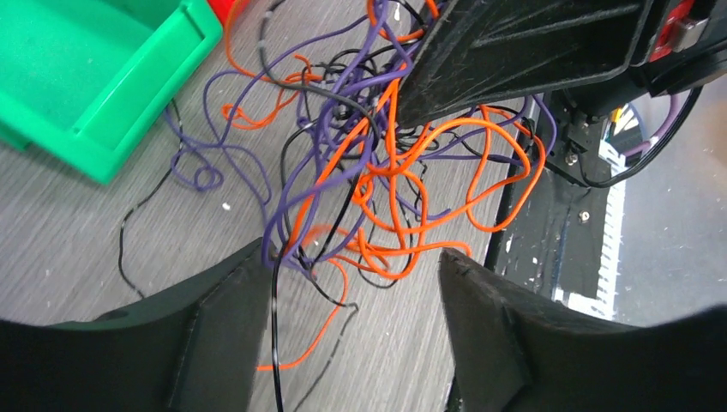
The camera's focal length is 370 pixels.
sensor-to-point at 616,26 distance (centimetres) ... 11.9
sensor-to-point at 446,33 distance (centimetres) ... 11.4
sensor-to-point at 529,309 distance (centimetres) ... 8.0
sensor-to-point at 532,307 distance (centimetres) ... 8.1
